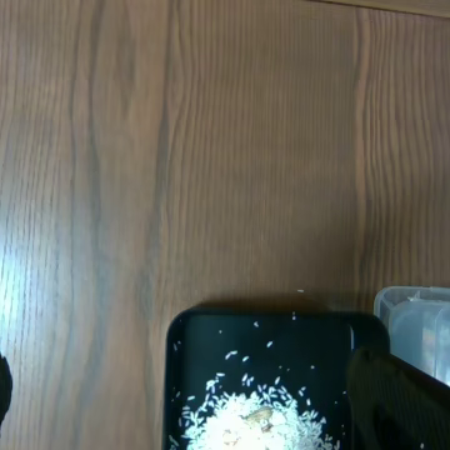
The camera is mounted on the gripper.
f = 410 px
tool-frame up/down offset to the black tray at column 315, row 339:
down 0.183 m
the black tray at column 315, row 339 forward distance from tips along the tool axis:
0.216 m
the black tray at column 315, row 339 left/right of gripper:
right
